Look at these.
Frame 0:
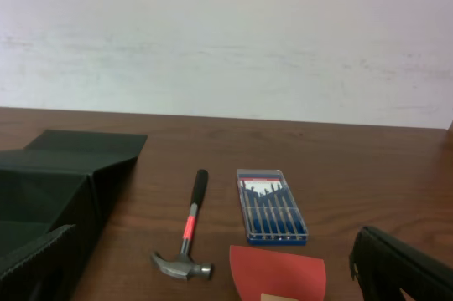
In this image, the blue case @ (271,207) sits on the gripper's right.
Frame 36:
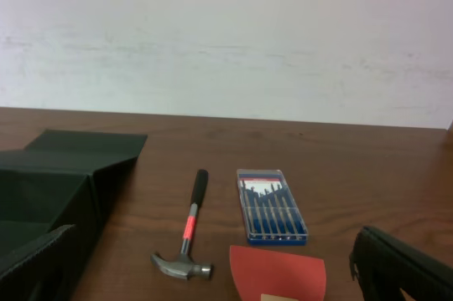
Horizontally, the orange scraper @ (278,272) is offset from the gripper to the right.
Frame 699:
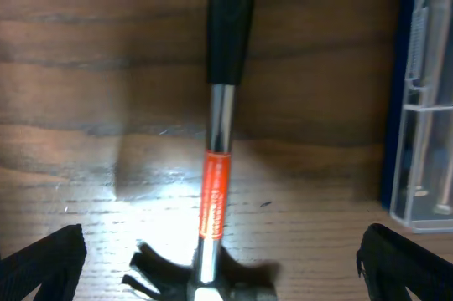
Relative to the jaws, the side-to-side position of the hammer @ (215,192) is 0.3 centimeters to the right.
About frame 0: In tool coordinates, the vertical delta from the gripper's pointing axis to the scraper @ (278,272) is 14.8 centimeters down.
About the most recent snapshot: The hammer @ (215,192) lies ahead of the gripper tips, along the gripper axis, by 1.4 centimeters.
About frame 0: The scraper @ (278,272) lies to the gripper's right.
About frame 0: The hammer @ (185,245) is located 21.0 centimeters from the end effector's fingertips.
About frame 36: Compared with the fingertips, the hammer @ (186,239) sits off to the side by 2.5 centimeters to the left.
